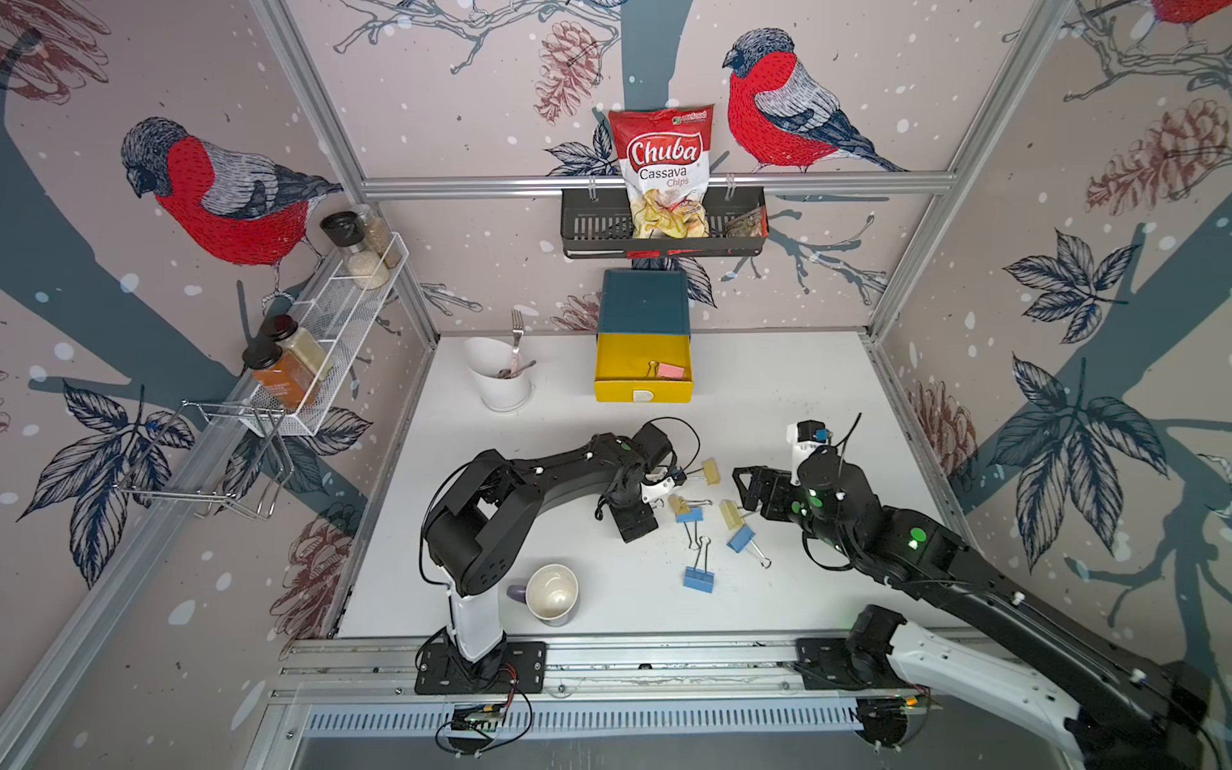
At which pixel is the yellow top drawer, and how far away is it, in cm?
(627, 365), 94.9 cm
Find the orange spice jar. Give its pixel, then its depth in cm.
(289, 380), 65.3 cm
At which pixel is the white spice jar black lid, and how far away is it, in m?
(345, 229), 0.786 m
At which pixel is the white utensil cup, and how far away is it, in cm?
(484, 357), 103.3 cm
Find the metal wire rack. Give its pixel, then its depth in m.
(207, 457), 0.590 m
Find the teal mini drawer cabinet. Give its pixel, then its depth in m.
(632, 300), 0.987 m
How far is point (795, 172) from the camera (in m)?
0.97
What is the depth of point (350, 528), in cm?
93.2
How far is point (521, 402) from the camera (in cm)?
106.9
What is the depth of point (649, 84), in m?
0.84
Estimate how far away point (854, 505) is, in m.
0.52
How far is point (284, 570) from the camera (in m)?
0.77
